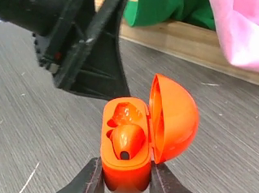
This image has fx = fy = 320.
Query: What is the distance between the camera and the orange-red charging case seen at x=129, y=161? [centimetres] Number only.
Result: 12.1
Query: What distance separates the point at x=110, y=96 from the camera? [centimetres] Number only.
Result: 31.7
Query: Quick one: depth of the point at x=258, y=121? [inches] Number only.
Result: 14.8
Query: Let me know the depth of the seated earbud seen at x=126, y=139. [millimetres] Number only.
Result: 123
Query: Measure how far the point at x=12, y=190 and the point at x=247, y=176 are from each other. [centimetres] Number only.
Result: 25.0
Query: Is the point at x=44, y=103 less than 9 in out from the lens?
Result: no
